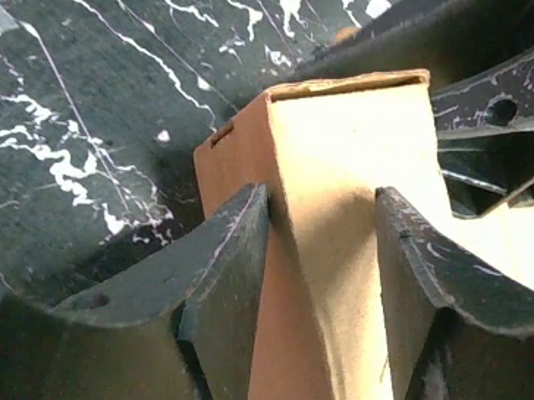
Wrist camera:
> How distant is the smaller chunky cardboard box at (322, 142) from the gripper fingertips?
1.5 centimetres.
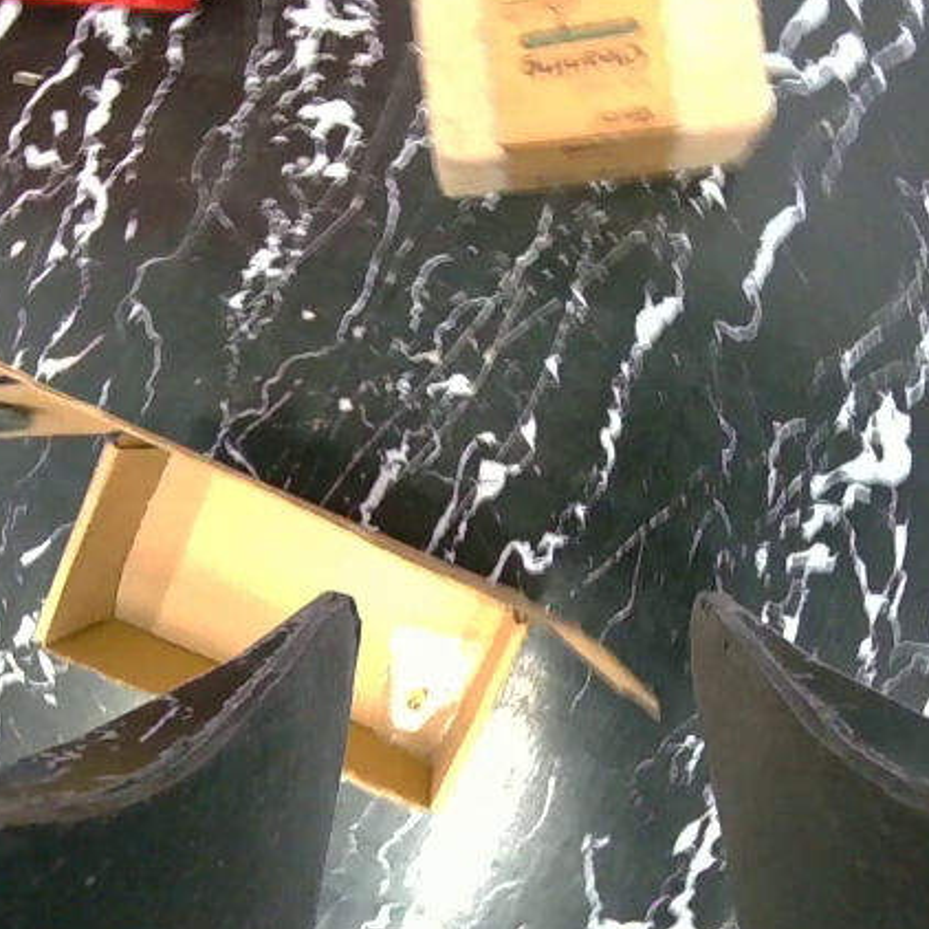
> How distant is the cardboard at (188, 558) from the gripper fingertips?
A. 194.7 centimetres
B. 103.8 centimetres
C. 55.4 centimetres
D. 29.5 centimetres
D.
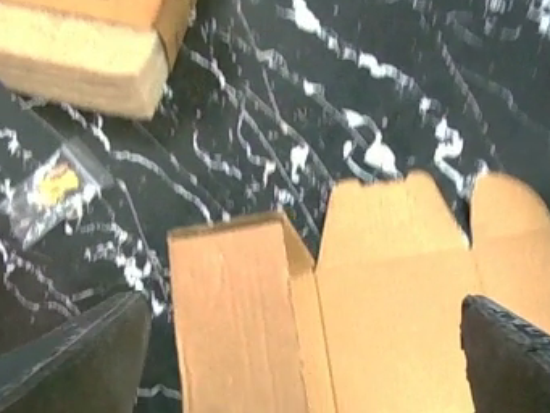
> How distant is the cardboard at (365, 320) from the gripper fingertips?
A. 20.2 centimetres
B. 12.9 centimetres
A.
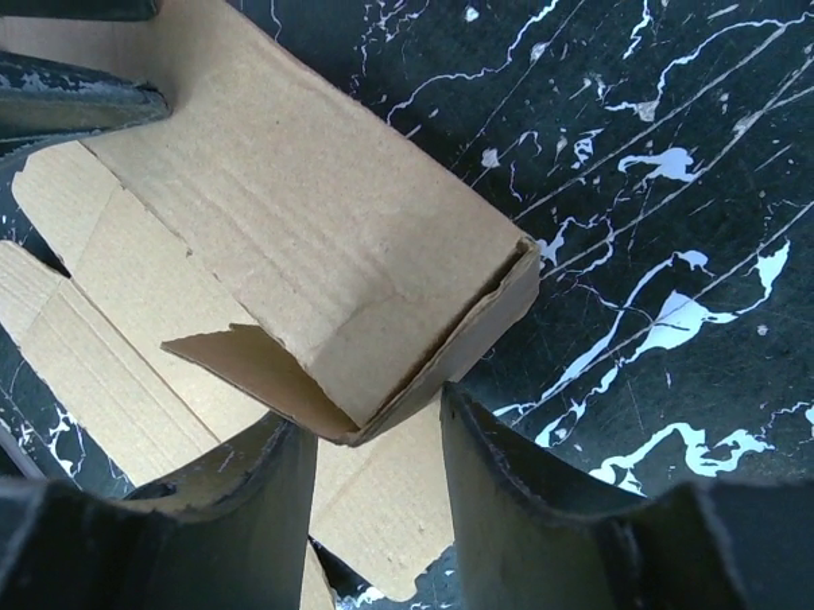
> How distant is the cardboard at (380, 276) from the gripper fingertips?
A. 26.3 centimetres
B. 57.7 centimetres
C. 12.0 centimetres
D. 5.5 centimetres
D.
